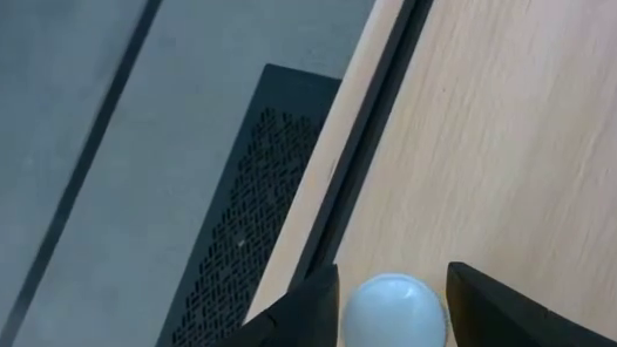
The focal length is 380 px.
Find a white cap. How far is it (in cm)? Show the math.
Position in the image: (394, 315)
Endpoints: (343, 328), (446, 328)
Size in the image = 446 - 343 = 103 px
Physical size ~ 2.5 cm
Distance = focal length * physical size / size in the image = 380 * 2.5 / 103 = 9.2 cm
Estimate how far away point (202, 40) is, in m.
1.389
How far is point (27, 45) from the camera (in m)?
1.673
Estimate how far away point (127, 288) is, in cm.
131.2
